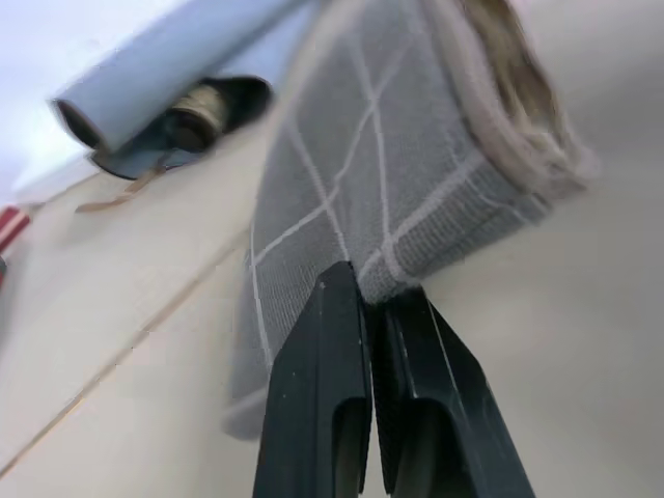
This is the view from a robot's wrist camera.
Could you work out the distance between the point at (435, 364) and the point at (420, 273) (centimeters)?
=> Around 1.5 cm, point to point.
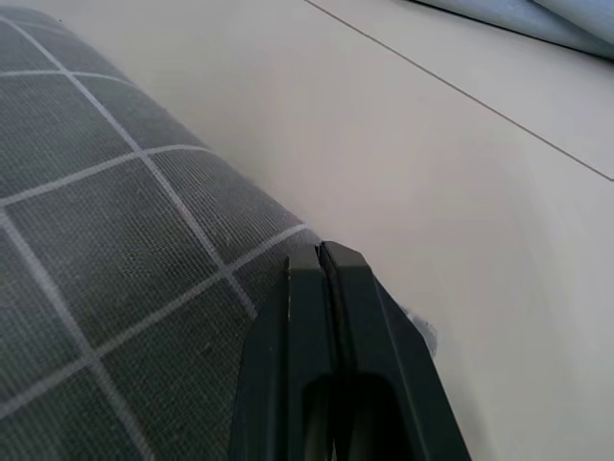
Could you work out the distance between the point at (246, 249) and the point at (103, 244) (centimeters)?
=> Around 3.4 cm, point to point.
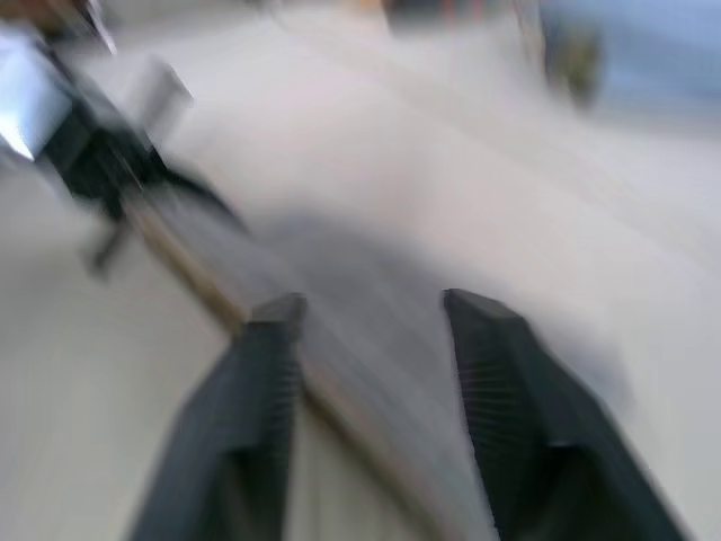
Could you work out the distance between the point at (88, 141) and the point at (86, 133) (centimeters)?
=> Around 0.4 cm, point to point.
